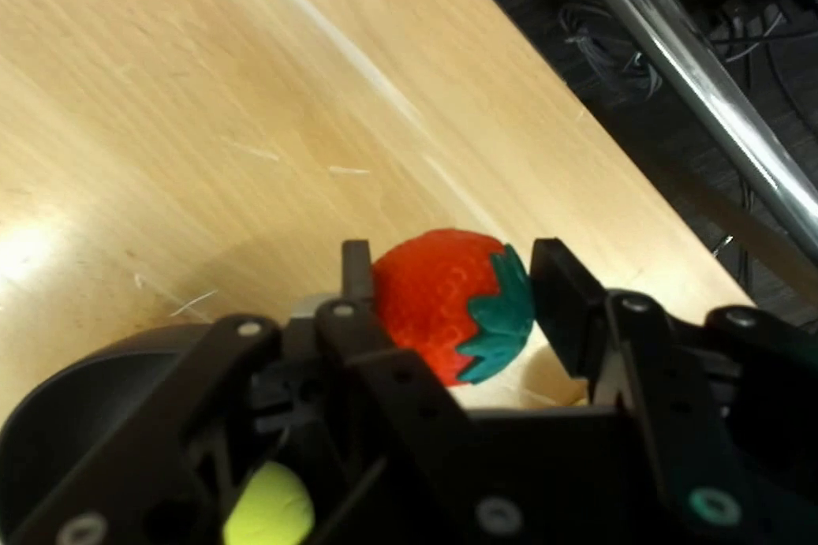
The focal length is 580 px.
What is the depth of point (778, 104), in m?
1.079
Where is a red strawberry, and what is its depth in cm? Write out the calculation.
Location: (423, 304)
Endpoints: (422, 234), (493, 375)
Size in pixels = sqrt((493 - 422)^2 + (375 - 234)^2) = 158 px
Physical size: about 4.2 cm
Distance = focal length * physical size / size in pixels = 580 * 4.2 / 158 = 15.4 cm
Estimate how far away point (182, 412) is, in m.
0.091
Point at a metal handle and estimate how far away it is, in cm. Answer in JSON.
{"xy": [738, 128], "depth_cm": 30.7}
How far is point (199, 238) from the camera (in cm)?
26.9
